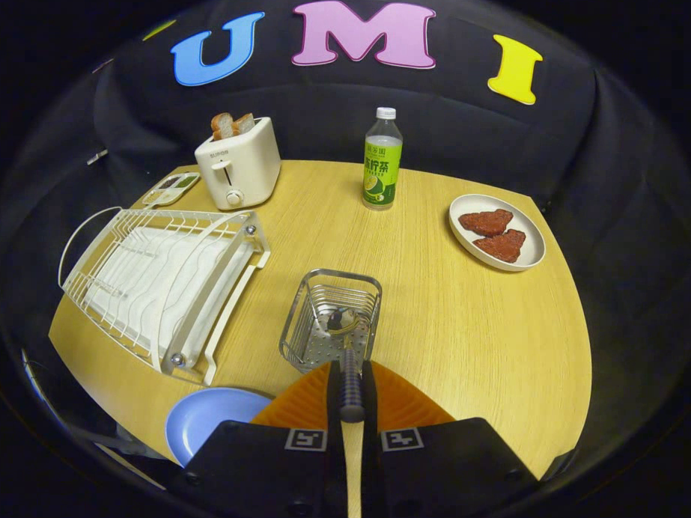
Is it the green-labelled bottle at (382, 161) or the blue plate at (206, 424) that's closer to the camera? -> The blue plate
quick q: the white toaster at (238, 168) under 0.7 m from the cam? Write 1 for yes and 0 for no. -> 1
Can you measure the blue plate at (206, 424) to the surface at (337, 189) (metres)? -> 0.511 m
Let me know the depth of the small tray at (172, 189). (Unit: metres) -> 0.521 m
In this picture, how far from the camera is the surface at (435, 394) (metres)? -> 0.217 m
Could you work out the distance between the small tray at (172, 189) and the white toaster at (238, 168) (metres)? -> 0.325 m
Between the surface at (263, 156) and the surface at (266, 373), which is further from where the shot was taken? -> The surface at (263, 156)
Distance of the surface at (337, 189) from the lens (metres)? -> 0.489 m
